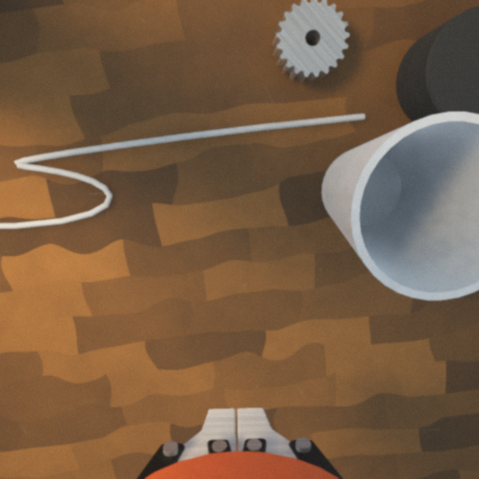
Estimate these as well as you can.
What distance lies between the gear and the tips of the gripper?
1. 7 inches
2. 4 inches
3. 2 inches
1.
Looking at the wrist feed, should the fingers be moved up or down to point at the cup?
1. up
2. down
1.
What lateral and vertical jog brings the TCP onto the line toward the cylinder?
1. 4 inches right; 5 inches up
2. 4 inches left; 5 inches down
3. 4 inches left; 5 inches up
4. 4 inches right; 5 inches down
1.
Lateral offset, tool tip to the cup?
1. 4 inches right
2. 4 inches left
1.
